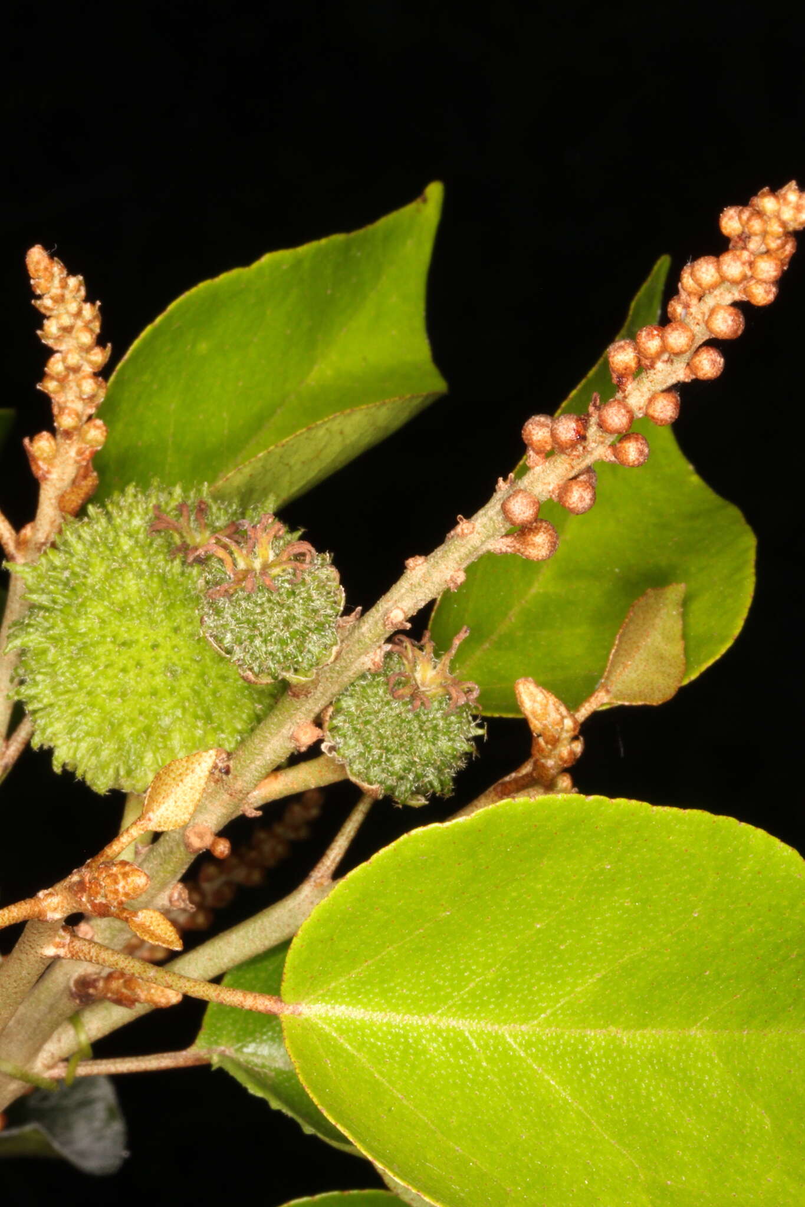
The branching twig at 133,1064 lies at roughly 0.102 m from the camera.
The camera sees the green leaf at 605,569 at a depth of 0.104 m.
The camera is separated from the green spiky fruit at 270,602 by 0.085 m.
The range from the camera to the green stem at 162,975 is 0.081 m.
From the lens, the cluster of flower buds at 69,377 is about 0.089 m away.
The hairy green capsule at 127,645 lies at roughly 0.090 m from the camera.
